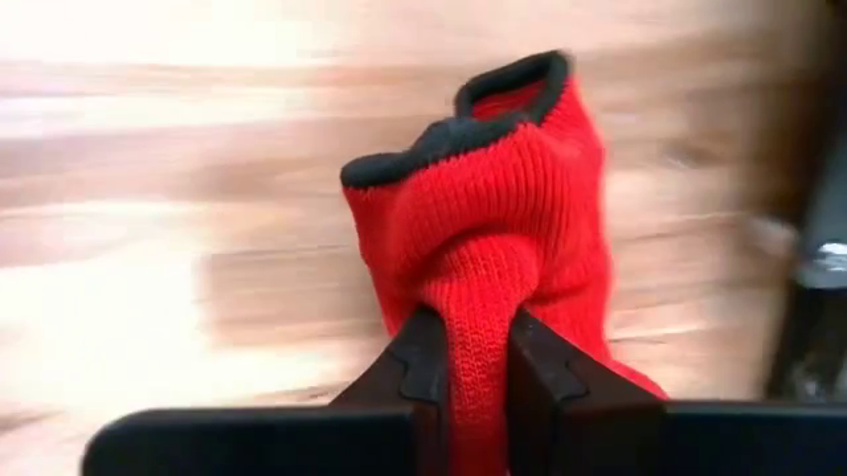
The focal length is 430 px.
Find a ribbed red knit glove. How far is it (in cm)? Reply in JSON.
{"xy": [474, 205], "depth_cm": 8.6}
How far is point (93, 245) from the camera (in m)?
0.118
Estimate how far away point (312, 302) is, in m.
0.134
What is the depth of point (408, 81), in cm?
11.7
